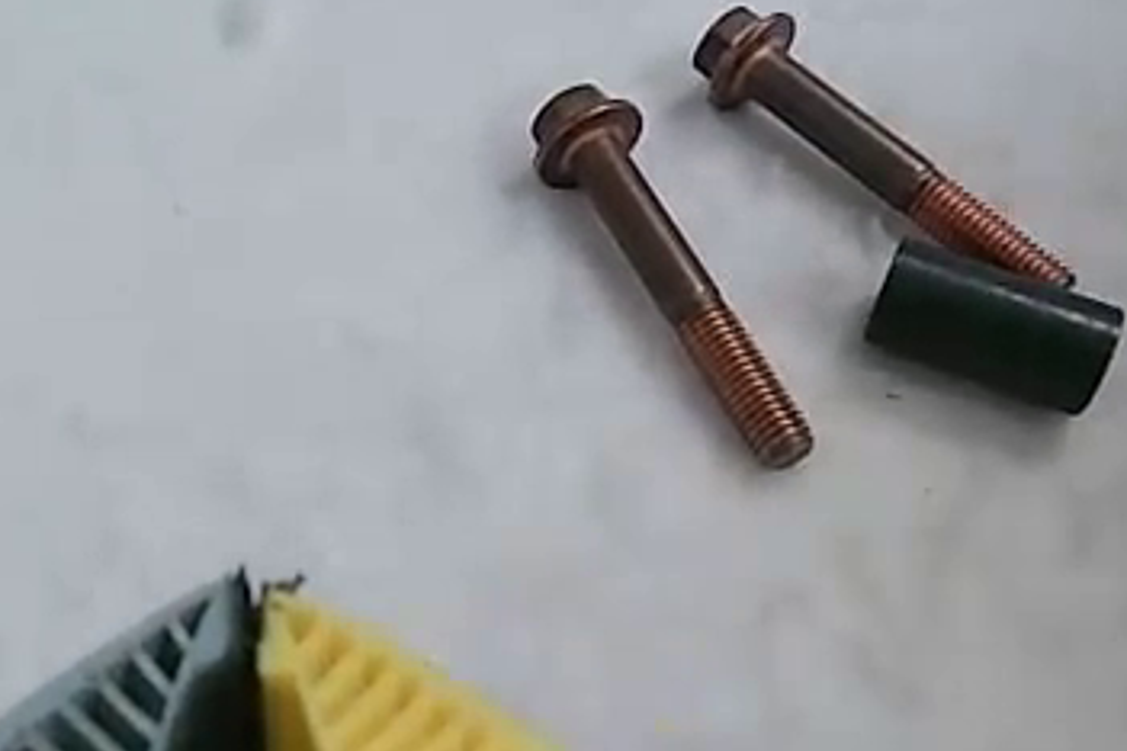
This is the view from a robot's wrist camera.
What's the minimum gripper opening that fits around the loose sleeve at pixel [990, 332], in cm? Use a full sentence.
The loose sleeve at pixel [990, 332] has a width of 1.7 cm.
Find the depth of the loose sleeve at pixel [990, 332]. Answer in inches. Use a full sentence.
From the viewpoint of this photo, the loose sleeve at pixel [990, 332] is 8.6 in away.
